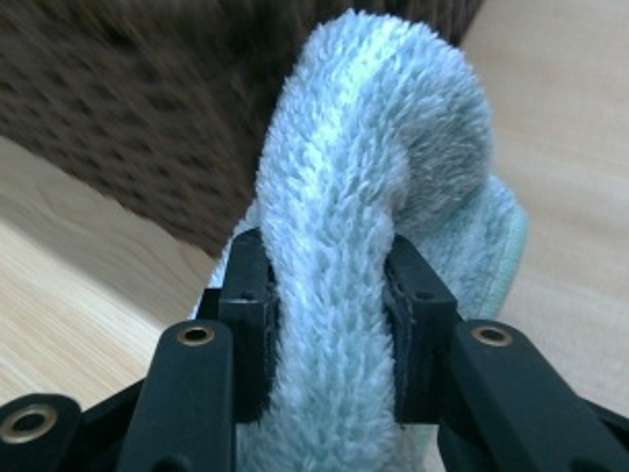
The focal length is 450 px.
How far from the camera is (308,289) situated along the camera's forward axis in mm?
77

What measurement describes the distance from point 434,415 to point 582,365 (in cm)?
10.2

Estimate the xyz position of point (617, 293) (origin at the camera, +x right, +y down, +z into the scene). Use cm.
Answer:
(10.4, 2.0, 16.3)

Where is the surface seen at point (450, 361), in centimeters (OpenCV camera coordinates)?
(2.1, 2.0, 7.2)

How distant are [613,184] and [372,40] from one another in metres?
0.150

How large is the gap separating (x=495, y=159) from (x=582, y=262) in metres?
0.054

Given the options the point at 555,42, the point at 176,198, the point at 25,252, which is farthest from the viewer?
the point at 555,42

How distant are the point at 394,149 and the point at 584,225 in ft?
0.423

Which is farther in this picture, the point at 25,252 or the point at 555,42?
the point at 555,42

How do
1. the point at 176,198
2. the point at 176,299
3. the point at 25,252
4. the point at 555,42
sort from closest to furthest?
the point at 176,198
the point at 176,299
the point at 25,252
the point at 555,42

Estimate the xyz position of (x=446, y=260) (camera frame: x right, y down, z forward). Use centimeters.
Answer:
(3.5, 0.7, 12.2)

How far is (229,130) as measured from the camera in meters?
0.082

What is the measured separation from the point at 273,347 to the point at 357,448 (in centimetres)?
2.1

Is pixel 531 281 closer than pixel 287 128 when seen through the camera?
No

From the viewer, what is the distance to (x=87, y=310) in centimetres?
18.5

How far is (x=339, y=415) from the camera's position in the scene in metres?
0.073

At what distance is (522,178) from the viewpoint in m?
0.192

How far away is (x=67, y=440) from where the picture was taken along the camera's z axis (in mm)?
52

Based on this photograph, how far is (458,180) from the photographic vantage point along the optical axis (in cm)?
10.9

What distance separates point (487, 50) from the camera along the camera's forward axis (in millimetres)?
233

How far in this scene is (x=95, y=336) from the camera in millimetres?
178

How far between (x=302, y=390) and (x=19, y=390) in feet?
0.510

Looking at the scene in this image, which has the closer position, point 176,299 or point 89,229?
point 176,299
